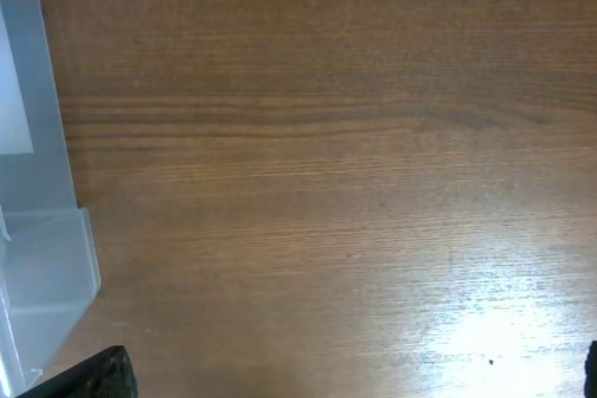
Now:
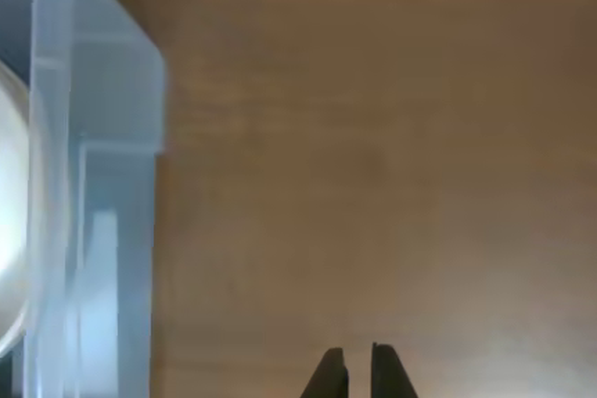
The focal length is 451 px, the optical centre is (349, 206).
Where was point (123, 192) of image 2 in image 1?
out of view
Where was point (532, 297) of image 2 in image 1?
[430, 31]
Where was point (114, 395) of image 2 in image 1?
[29, 154]
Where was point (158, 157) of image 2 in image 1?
out of view
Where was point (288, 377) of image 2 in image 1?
[204, 124]
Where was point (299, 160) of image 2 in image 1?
out of view
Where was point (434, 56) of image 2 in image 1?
out of view
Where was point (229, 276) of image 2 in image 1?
[128, 24]
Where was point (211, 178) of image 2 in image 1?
out of view
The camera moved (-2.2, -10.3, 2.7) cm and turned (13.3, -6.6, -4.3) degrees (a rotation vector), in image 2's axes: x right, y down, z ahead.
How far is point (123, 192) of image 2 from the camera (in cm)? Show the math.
In image 1: out of view, so can't triangulate
Estimated depth ≈ 29.6 cm
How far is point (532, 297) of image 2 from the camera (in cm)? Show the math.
In image 1: (430, 31)
Lens distortion: small
Corrected for the turn = (430, 31) rotated by (-13.3, 6.6, 4.3) degrees = (488, 148)
Parallax in y = 148 - 297 = -149 px
Pixels from centre = 148 - 206 = -58 px
Depth = (focal length × move down - pixels from centre × move ahead) / parallax = (451 × (-10.3) - (-58) × 2.7) / (-149) = (-4645.3 - (-156.6)) / (-149) = -4488.7 / (-149) = 30.1 cm
